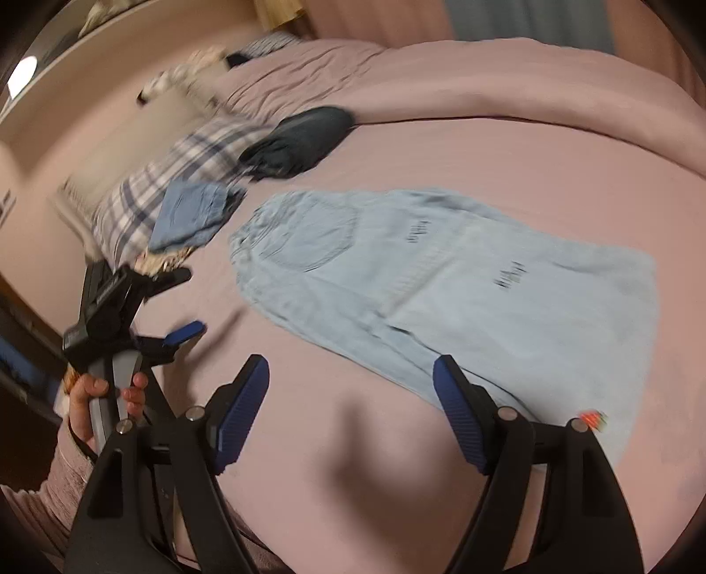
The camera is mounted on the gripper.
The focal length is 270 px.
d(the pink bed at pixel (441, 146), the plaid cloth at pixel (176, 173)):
25.9 inches
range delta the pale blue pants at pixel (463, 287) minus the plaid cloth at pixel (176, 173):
-14.4 inches
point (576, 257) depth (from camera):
7.1 inches
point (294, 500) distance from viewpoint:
6.1 inches
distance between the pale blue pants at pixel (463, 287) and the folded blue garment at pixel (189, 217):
22.0 inches
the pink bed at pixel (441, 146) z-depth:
15.0 inches
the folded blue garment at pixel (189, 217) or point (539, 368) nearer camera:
point (539, 368)
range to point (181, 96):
31.1 inches
